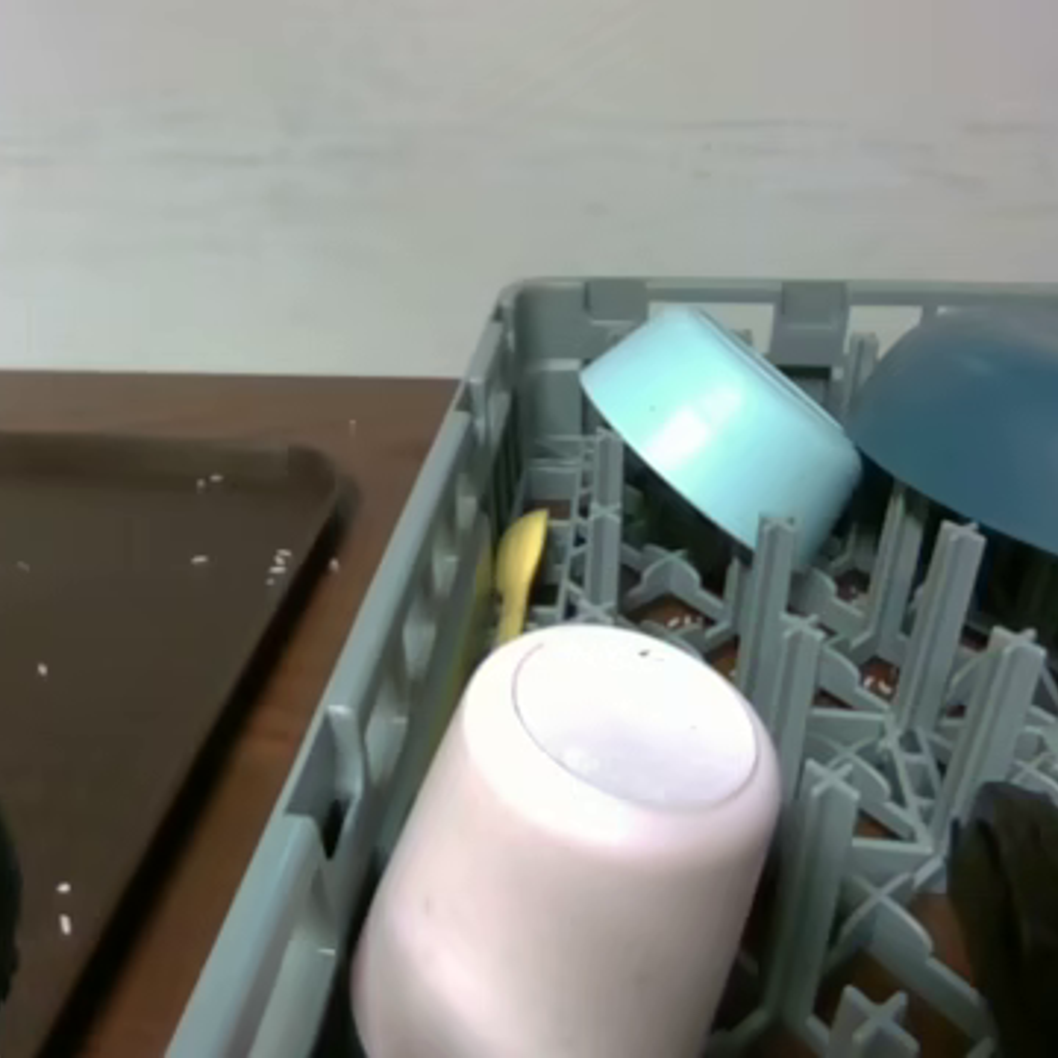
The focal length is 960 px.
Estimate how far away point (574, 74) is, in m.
0.53
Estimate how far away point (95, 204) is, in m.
0.60
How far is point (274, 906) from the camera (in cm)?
17.2
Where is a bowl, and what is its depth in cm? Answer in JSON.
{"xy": [733, 436], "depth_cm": 33.0}
